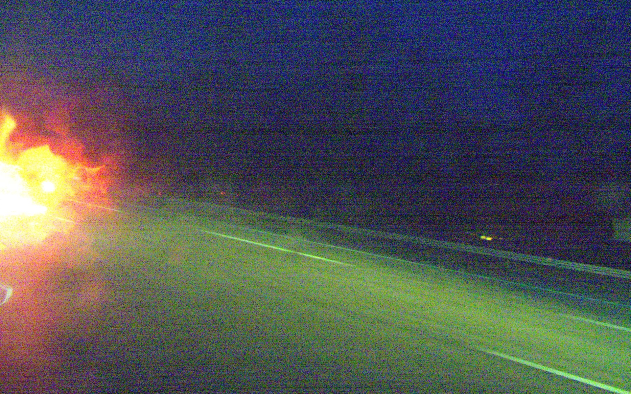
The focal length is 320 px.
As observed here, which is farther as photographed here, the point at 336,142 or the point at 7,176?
the point at 336,142

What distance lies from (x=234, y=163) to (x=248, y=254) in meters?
34.6

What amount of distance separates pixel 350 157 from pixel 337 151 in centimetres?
209

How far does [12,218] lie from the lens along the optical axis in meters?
7.16

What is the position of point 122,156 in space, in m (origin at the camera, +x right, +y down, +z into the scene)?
(-35.70, -8.75, 59.44)

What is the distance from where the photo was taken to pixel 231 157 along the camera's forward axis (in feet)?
137

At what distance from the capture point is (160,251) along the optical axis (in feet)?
25.3

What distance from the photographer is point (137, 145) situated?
51.5 metres

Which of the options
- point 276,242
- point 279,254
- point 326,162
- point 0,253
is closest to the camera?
point 0,253

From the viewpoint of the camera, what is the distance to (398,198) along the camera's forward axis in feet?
99.5

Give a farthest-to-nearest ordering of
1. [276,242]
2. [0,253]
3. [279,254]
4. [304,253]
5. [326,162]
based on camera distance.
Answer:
[326,162], [276,242], [304,253], [279,254], [0,253]

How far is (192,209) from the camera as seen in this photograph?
25.0 meters

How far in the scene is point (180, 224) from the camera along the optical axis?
1458 centimetres

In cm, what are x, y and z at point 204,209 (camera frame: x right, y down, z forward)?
(-812, 30, 2352)

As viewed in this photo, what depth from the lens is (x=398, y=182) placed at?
30.9 meters

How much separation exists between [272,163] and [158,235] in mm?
37449

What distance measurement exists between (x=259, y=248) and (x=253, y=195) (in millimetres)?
44445

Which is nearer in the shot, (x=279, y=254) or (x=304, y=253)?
(x=279, y=254)

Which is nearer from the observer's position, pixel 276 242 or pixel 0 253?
pixel 0 253

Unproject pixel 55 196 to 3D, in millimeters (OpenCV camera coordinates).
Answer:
(-6279, -224, 7789)

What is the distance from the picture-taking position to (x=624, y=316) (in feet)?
24.7

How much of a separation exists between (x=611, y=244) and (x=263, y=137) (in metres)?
46.9

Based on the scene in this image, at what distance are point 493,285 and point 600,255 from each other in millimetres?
22156
